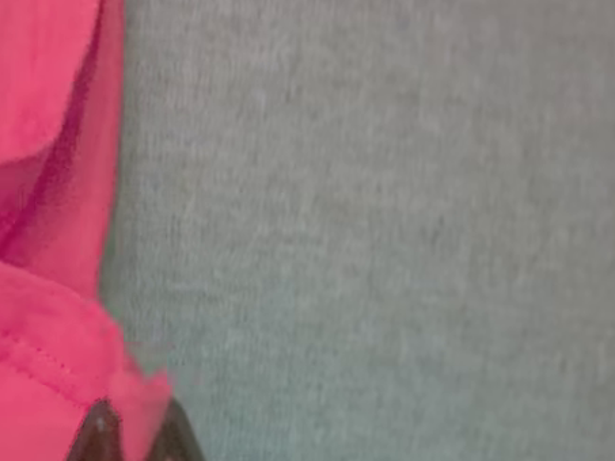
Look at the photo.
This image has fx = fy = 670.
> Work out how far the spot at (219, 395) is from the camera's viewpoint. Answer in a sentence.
Measured from the camera, the spot at (219, 395) is 14.4 centimetres away.
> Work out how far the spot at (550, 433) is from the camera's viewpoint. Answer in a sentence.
Measured from the camera, the spot at (550, 433) is 16.6 centimetres away.
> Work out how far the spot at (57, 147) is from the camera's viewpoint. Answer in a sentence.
Measured from the camera, the spot at (57, 147) is 13.8 centimetres away.
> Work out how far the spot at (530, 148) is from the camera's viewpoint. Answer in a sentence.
Measured from the camera, the spot at (530, 148) is 17.8 centimetres away.
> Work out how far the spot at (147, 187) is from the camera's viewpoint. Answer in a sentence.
Measured from the camera, the spot at (147, 187) is 14.8 centimetres away.
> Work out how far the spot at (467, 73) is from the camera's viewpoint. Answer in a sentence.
Measured from the camera, the spot at (467, 73) is 17.8 centimetres away.
